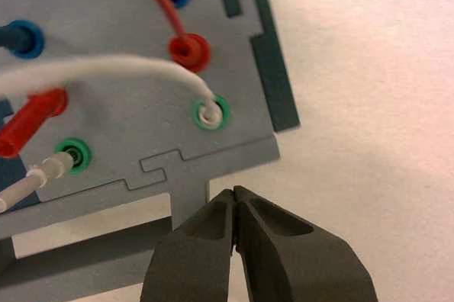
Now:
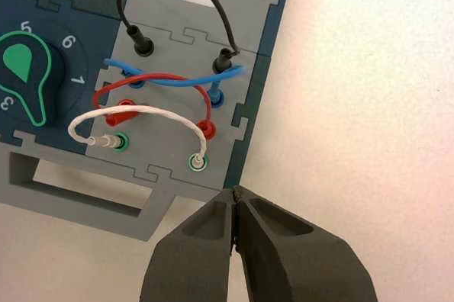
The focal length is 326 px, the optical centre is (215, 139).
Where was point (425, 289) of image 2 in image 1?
[426, 260]
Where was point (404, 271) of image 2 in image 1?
[399, 241]
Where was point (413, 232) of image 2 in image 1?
[415, 192]
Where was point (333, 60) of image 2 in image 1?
out of view
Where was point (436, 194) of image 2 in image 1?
[453, 137]
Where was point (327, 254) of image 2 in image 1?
on the gripper
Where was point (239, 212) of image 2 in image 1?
on the gripper
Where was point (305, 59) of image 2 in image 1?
out of view
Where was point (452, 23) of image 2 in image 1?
out of view
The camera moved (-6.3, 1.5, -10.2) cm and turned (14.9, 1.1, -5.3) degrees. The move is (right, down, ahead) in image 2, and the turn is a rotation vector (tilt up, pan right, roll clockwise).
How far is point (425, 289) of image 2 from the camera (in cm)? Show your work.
In image 1: (426, 260)
Lens distortion: small
Corrected for the turn = (426, 260) rotated by (-14.9, -1.1, 5.3) degrees = (431, 390)
Shift in y = 390 − 289 = 101 px
Pixels from centre = 390 − 139 = 251 px
Depth = (focal length × move down − pixels from centre × move ahead) ÷ shift = (326 × 1.5 − 251 × (-10.2)) ÷ 101 = (489 − (-2560.2)) ÷ 101 = 3049.2 ÷ 101 = 30.2 cm
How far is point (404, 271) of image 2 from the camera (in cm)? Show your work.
In image 1: (399, 241)
Lens distortion: small
Corrected for the turn = (399, 241) rotated by (-14.9, -1.1, 5.3) degrees = (399, 362)
Shift in y = 362 − 271 = 91 px
Pixels from centre = 362 − 139 = 223 px
Depth = (focal length × move down − pixels from centre × move ahead) ÷ shift = (326 × 1.5 − 223 × (-10.2)) ÷ 91 = (489 − (-2274.6)) ÷ 91 = 2763.6 ÷ 91 = 30.4 cm
